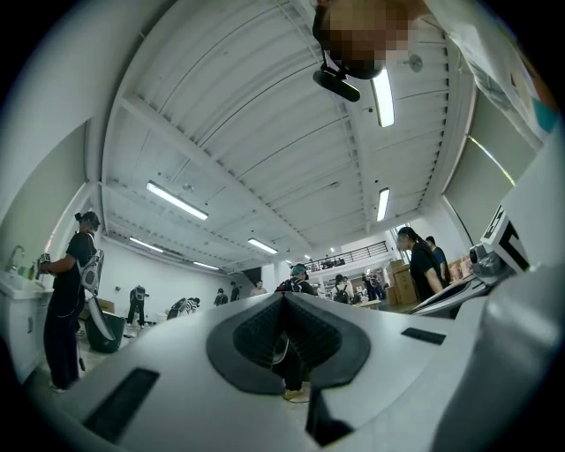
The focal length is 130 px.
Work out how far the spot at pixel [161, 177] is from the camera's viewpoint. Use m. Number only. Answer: 1.75
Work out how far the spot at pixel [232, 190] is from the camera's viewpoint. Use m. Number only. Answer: 2.04
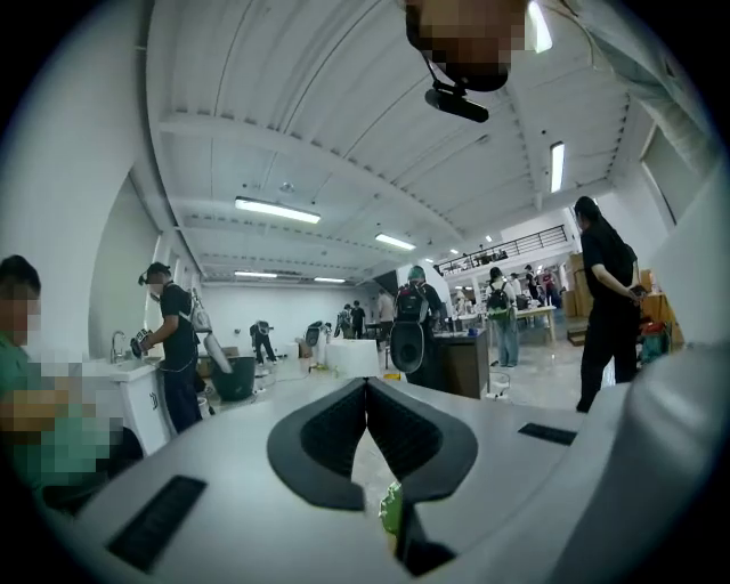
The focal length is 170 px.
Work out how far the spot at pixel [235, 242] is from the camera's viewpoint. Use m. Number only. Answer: 3.09
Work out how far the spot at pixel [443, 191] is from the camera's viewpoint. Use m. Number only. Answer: 2.44
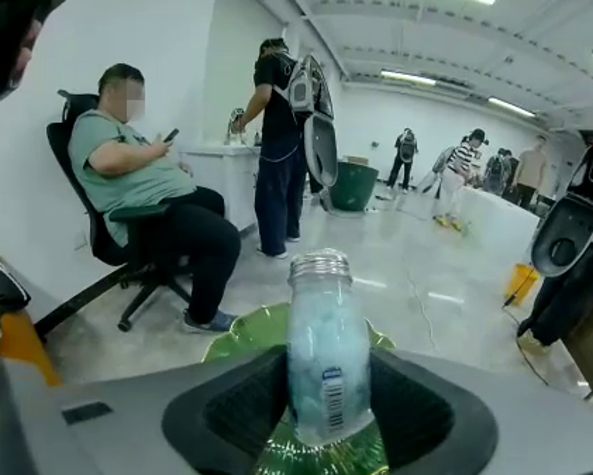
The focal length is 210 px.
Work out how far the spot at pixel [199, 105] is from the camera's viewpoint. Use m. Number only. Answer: 1.59
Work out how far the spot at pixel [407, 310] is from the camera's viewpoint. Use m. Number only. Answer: 1.20
